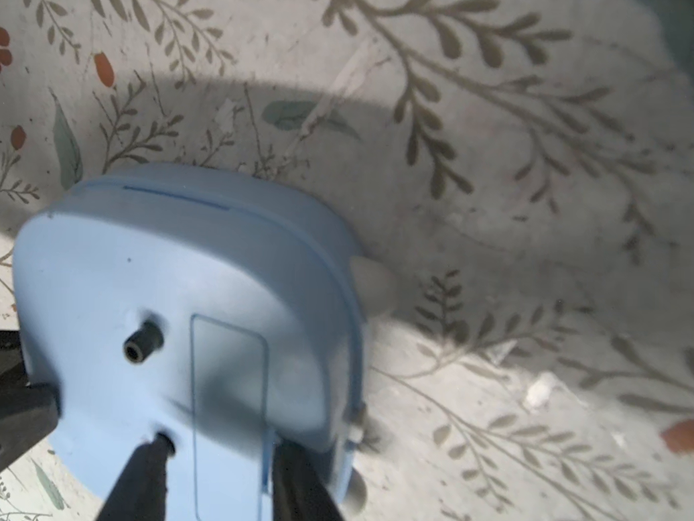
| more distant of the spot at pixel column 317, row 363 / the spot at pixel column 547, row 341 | spot at pixel column 547, row 341 |
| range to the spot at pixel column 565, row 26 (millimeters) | 93 |
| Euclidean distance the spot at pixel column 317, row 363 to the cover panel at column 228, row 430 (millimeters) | 28 |
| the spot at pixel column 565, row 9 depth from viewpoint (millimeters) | 92 |
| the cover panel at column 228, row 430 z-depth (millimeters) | 101 |
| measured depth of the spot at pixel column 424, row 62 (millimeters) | 100 |
